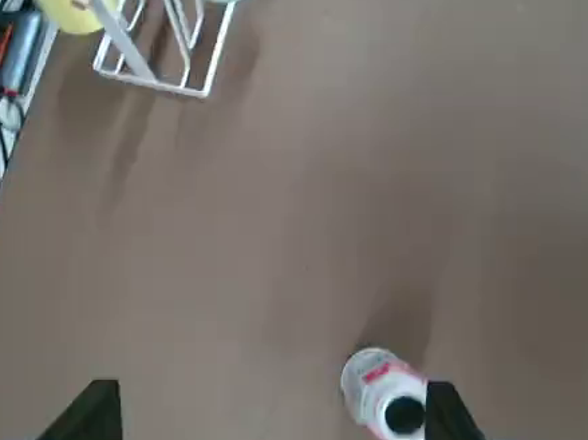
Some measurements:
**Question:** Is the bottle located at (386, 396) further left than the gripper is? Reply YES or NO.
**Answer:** NO.

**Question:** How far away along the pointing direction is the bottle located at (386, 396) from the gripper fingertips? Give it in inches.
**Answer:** 7.0 inches.

